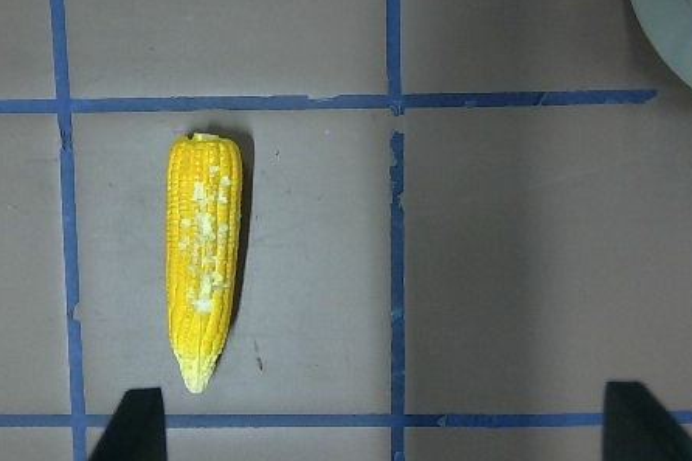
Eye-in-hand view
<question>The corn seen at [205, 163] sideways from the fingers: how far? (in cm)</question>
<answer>The horizontal offset in the image from the tool tip to the corn seen at [205, 163] is 9.1 centimetres left.</answer>
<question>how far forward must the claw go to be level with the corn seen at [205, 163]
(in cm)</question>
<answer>The fingertips would come level with the corn seen at [205, 163] after a forward move of 32.5 centimetres.</answer>
